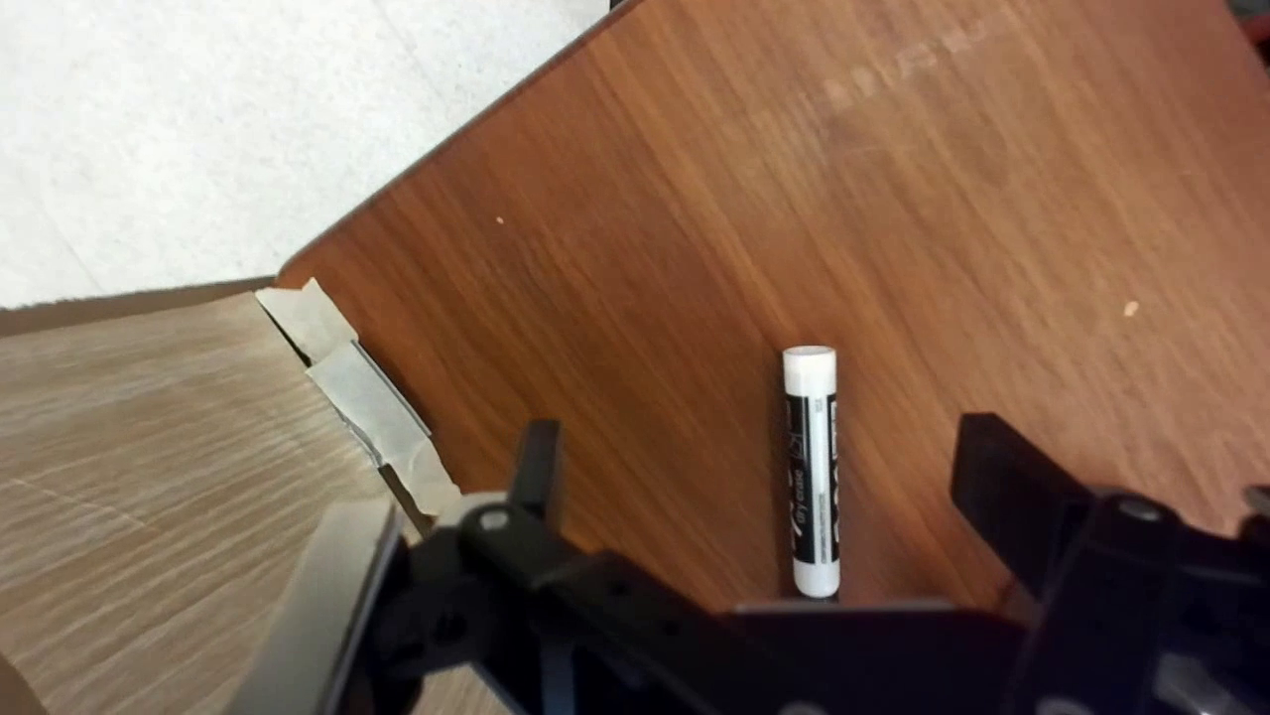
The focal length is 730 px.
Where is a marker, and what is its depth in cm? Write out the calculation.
Position in the image: (809, 358)
Endpoints: (789, 472), (836, 471)
Size in the image = sqrt((836 - 789)^2 + (472 - 471)^2) = 47 px
Actual size: about 1.6 cm
Depth = focal length * actual size / size in the image = 730 * 1.6 / 47 = 24.9 cm
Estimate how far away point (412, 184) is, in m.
0.270
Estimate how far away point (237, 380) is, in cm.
24.1
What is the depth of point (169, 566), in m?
0.187
